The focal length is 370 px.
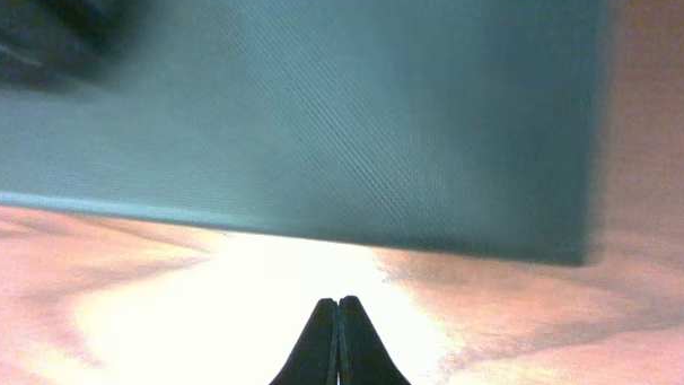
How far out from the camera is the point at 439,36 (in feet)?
0.277

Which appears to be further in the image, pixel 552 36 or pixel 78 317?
pixel 78 317

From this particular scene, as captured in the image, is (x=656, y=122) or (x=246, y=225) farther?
(x=656, y=122)

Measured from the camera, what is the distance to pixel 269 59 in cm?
8.8

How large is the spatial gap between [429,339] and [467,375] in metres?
0.022

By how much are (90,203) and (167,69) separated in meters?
0.040

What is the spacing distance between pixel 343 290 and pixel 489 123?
111mm

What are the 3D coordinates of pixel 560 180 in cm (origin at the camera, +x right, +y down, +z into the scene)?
(4.7, -0.3, 8.0)

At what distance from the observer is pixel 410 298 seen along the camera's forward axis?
0.164 metres

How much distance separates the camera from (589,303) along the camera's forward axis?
15.2 centimetres

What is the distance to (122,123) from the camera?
9.2cm

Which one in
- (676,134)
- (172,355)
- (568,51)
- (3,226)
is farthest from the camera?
(3,226)

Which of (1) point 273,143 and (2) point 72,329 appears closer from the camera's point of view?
(1) point 273,143

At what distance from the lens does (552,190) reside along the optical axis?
0.080 m

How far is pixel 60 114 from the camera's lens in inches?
3.74

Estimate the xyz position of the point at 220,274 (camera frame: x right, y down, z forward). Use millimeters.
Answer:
(-60, 41, 180)

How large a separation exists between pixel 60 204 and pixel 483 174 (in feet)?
0.350

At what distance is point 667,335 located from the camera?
14.7 cm

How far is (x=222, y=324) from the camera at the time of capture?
0.585 feet

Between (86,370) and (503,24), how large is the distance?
242 mm

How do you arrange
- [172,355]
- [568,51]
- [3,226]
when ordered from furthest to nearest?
[3,226], [172,355], [568,51]

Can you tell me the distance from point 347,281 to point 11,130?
0.430 ft

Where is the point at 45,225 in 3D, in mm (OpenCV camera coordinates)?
(-166, 18, 199)
